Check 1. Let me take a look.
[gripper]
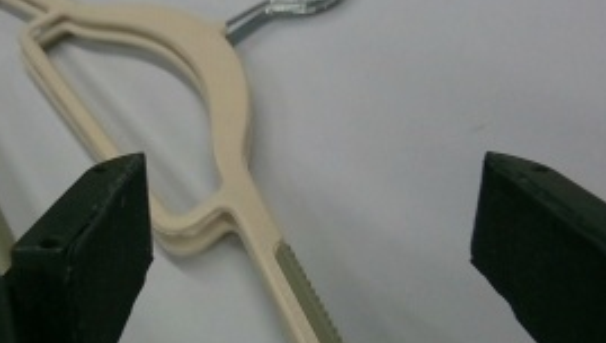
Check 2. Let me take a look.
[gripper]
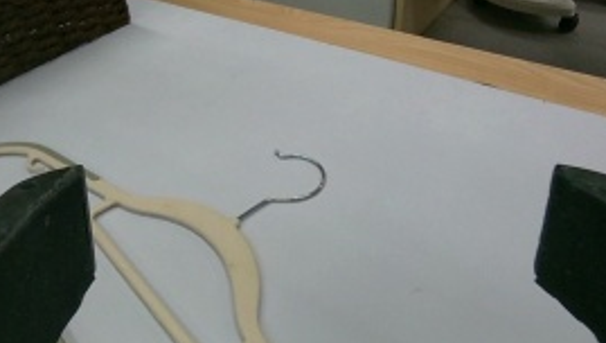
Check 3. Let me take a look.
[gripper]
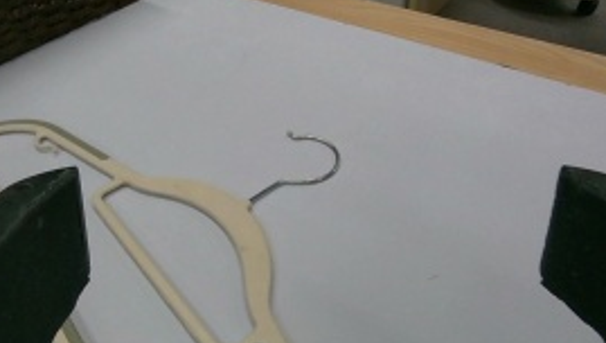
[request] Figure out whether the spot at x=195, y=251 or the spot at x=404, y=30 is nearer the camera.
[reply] The spot at x=195, y=251.
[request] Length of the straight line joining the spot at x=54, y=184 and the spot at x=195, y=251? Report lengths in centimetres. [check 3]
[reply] 21.0 centimetres.
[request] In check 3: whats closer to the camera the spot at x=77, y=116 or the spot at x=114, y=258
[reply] The spot at x=114, y=258.
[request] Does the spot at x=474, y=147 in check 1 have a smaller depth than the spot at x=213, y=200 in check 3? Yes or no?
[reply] Yes.
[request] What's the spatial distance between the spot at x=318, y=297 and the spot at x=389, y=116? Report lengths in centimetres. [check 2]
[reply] 17.7 centimetres.
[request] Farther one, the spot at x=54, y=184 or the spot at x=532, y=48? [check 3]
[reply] The spot at x=532, y=48.
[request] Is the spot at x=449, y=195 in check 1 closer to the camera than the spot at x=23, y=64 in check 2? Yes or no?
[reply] Yes.
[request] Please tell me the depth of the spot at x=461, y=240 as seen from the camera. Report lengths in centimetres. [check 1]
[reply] 16.3 centimetres.
